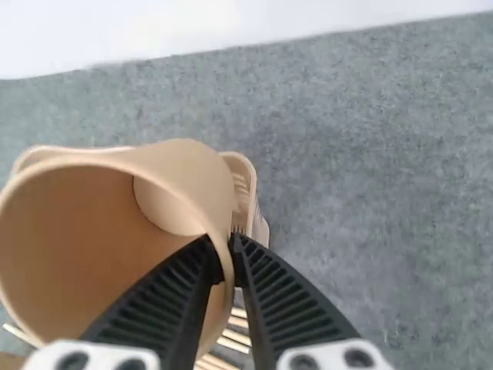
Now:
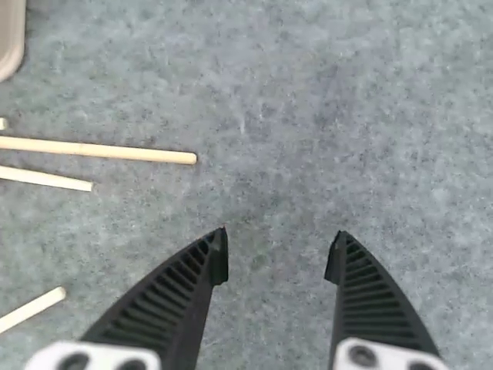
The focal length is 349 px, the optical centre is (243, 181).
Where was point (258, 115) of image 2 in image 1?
[396, 330]
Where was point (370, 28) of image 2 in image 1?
[475, 280]
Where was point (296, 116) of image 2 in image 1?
[420, 335]
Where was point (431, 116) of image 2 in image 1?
out of view
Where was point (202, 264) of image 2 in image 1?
on the gripper
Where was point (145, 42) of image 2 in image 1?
[331, 273]
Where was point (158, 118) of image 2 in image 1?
hidden
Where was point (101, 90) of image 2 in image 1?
hidden
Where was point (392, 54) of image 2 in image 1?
[489, 300]
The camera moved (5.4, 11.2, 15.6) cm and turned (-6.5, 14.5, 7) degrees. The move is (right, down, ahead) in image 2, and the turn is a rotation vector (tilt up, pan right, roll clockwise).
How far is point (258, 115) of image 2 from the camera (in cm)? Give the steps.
Match in image 1: (396, 330)
Lens distortion: small
Without the rotation = (396, 330) rotated by (6.5, -14.5, -7) degrees = (308, 264)
Shift in y = 264 - 115 = 149 px
Pixels from centre = 264 - 181 = 83 px
Depth = (focal length * move down - pixels from centre * move ahead) / shift = (349 * 11.2 - 83 * 15.6) / 149 = (3908.8 - 1294.8) / 149 = 2614 / 149 = 17.5 cm
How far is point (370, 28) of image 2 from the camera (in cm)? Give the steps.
Match in image 1: (475, 280)
Lens distortion: small
Without the rotation = (475, 280) rotated by (6.5, -14.5, -7) degrees = (367, 209)
Shift in y = 209 - 28 = 181 px
Pixels from centre = 209 - 181 = 28 px
Depth = (focal length * move down - pixels from centre * move ahead) / shift = (349 * 11.2 - 28 * 15.6) / 181 = (3908.8 - 436.8) / 181 = 3472 / 181 = 19.2 cm
